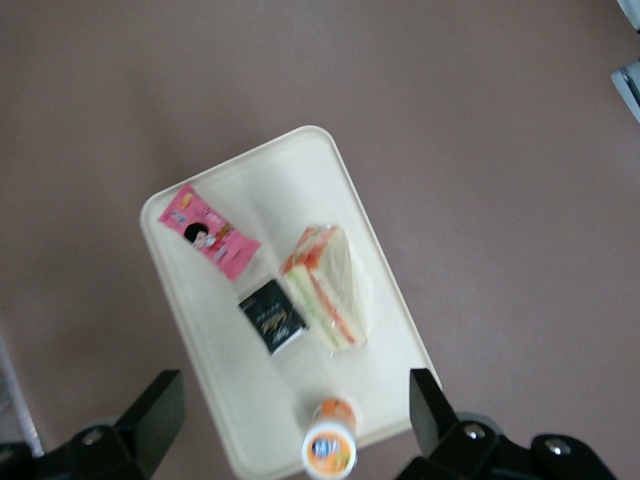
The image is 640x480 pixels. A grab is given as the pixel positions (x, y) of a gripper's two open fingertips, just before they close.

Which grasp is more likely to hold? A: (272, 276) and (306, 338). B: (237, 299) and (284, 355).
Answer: B

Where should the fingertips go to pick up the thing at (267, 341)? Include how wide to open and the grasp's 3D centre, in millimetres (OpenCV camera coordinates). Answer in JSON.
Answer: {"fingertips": [[263, 279], [299, 341]], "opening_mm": 87, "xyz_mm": [-52, 84, 466]}

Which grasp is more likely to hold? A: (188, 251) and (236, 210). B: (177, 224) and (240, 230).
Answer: A

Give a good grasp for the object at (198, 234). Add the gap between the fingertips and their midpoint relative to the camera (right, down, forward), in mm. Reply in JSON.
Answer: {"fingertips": [[197, 253], [231, 210]], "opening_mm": 69, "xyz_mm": [-136, -11, 478]}

